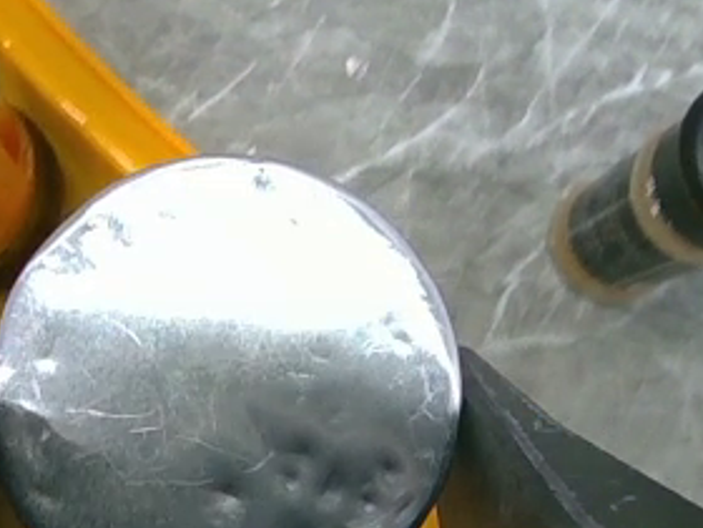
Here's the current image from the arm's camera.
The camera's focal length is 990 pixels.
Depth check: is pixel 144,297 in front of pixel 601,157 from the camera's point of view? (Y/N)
Y
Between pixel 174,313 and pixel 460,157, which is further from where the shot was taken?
pixel 460,157
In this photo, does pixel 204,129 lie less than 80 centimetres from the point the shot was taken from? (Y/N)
Y
